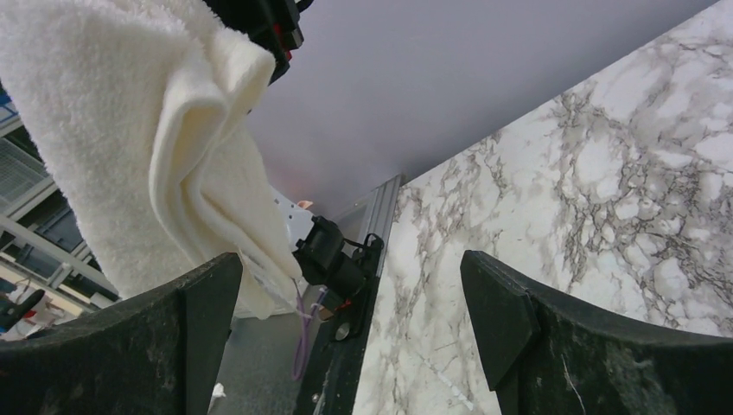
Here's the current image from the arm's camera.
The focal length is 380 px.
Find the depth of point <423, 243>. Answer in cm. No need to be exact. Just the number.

60

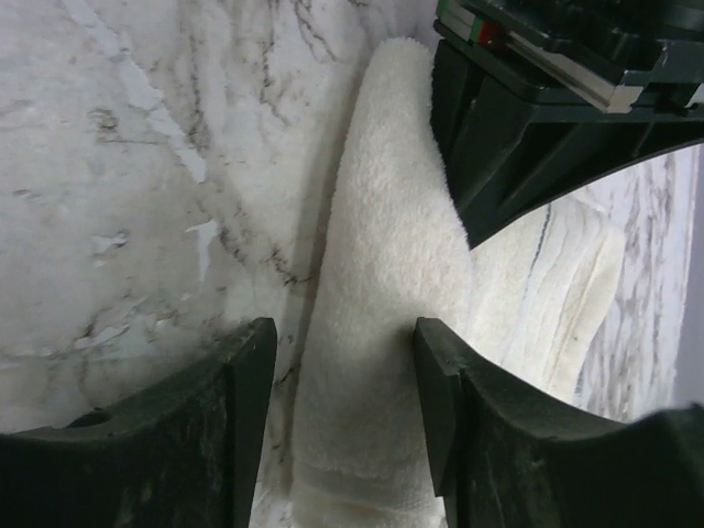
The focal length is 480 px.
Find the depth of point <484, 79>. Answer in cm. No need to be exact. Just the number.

14

